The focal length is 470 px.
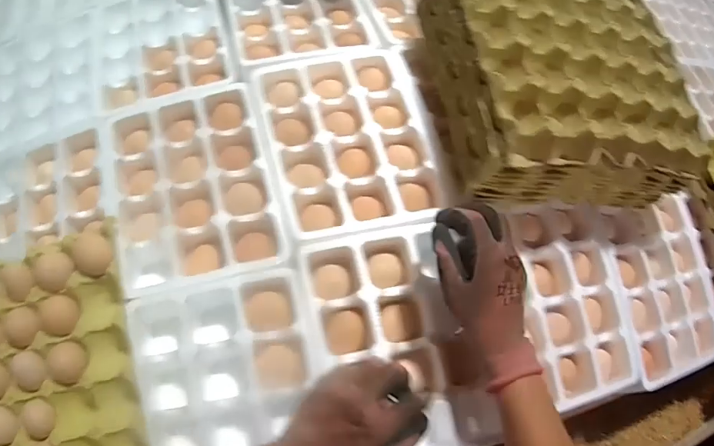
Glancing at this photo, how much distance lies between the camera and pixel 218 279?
45.9 centimetres

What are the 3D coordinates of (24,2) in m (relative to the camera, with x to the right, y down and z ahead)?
(-0.564, -0.435, 0.631)

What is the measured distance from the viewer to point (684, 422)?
0.587 metres

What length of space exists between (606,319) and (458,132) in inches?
11.49

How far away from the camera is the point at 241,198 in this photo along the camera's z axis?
20.71 inches

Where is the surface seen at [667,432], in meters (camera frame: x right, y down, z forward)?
(0.504, 0.289, 0.568)

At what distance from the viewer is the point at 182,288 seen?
45.3cm

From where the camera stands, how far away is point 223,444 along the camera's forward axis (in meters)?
0.447

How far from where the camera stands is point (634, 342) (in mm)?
488

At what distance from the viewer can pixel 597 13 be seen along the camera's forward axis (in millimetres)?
477

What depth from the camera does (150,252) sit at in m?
0.507

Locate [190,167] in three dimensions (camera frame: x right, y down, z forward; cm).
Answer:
(-20.4, -7.3, 56.3)

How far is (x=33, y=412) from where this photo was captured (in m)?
0.347

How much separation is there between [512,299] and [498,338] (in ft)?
0.116
